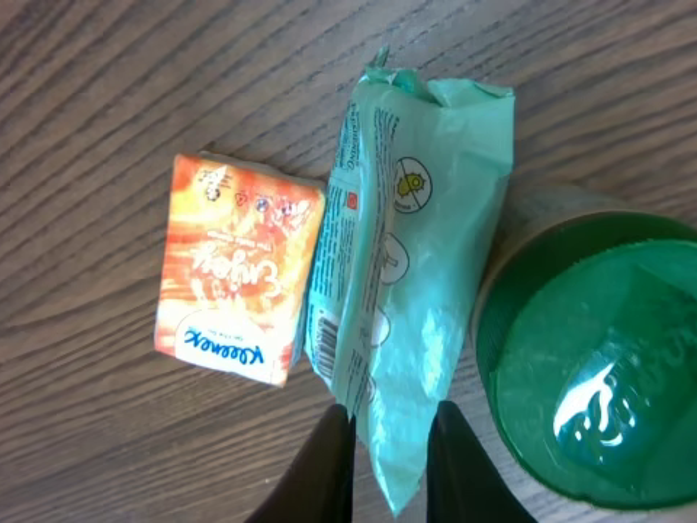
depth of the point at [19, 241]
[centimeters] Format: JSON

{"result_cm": 20.6}

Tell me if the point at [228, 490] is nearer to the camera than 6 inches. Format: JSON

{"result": false}

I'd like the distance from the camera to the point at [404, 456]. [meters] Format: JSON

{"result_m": 0.129}

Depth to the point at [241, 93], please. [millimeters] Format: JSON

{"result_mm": 174}

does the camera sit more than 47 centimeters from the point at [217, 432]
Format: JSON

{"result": false}

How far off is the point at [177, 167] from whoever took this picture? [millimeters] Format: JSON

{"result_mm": 160}

